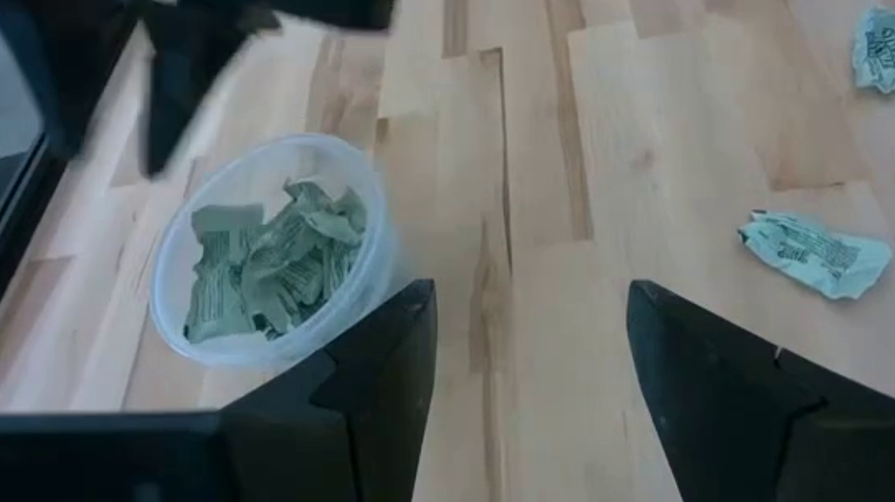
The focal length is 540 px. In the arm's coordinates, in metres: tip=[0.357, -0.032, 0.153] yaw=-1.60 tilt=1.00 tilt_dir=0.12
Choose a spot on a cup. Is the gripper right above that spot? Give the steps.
Cup: pixel (268, 265)
Going straight down, the gripper lands at: (589, 454)
Error right in the picture ~ -0.123 m
Error up in the picture ~ 0.067 m
Picture right, in the arm's axes = (cos(yaw), sin(yaw)) = (cos(-1.60), sin(-1.60)) = (-0.029, -1.000)
Picture up, in the arm's axes = (-sin(yaw), cos(yaw)) = (1.000, -0.029)
Move = error right * picture right + error up * picture up = -0.123 * (-0.029, -1.000) + 0.067 * (1.000, -0.029) = (0.071, 0.121) m
Goal = tip + move = (0.357, -0.032) + (0.071, 0.121) = (0.428, 0.089) m
Length of the move = sqrt(0.071**2 + 0.121**2) = 0.140 m
Lined up (within 0.02 m)? 0.140 >= 0.02, so no
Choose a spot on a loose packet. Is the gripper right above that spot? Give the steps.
Loose packet: pixel (816, 253)
Going straight down, the gripper lands at: (589, 454)
Error right in the picture ~ 0.110 m
Error up in the picture ~ 0.075 m
Picture right, in the arm's axes = (cos(yaw), sin(yaw)) = (cos(-1.60), sin(-1.60)) = (-0.029, -1.000)
Picture up, in the arm's axes = (-sin(yaw), cos(yaw)) = (1.000, -0.029)
Move = error right * picture right + error up * picture up = 0.110 * (-0.029, -1.000) + 0.075 * (1.000, -0.029) = (0.072, -0.112) m
Goal = tip + move = (0.357, -0.032) + (0.072, -0.112) = (0.429, -0.144) m
Length of the move = sqrt(0.072**2 + (-0.112)**2) = 0.133 m
Lined up (within 0.02 m)? 0.133 >= 0.02, so no
